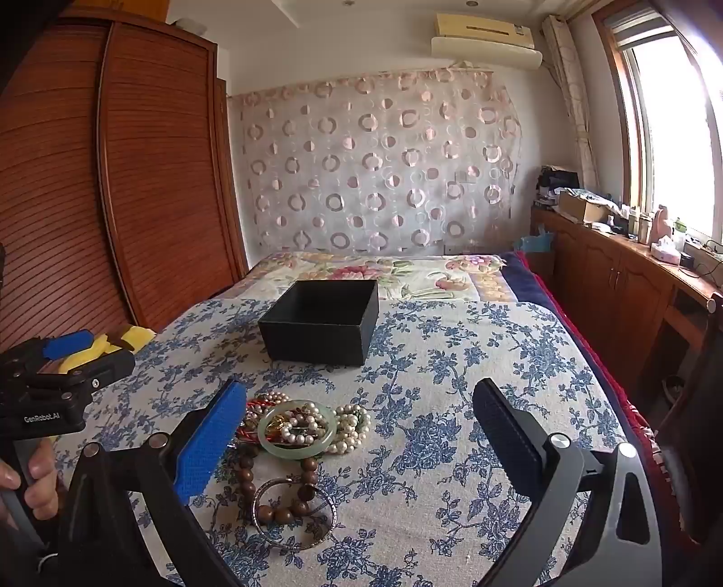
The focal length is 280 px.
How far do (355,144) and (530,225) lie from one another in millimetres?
1534

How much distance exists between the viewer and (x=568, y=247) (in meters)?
1.382

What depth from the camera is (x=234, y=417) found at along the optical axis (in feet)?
0.305

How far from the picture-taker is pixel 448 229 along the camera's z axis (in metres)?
2.074

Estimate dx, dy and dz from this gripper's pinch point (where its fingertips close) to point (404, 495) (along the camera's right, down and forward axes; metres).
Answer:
(0.032, 0.109, 0.044)

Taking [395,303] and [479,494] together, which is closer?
[479,494]

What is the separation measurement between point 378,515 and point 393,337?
235mm

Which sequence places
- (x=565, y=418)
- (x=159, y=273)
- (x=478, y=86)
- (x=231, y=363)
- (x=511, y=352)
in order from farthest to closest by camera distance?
(x=478, y=86)
(x=159, y=273)
(x=231, y=363)
(x=511, y=352)
(x=565, y=418)

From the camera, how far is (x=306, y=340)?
315 millimetres

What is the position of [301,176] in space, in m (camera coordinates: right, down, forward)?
(-0.476, -1.031, 2.048)

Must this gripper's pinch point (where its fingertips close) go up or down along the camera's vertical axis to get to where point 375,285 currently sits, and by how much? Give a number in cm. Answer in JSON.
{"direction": "up", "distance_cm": 6.2}

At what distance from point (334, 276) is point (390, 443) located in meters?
1.189

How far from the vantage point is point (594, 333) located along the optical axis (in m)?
1.124

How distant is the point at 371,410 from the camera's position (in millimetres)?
259

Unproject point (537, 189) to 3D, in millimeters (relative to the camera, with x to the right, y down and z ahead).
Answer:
(1426, -928, 1773)

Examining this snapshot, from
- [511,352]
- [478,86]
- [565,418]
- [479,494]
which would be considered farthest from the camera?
[478,86]

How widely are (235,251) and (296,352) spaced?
130.9 cm

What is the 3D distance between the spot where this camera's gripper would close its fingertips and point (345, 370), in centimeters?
19.0

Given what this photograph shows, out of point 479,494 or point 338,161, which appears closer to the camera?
point 479,494

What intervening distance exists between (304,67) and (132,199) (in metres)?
1.832

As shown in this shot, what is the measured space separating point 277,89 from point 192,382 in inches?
94.11

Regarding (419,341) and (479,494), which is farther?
(419,341)

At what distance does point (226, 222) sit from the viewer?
4.361 ft

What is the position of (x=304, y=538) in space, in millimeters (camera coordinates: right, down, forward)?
(-40, 168, 143)

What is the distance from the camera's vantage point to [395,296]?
1.114 meters

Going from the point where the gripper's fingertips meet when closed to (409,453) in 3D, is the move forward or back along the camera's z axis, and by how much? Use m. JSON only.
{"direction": "forward", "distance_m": 0.078}

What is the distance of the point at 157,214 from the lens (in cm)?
85.2
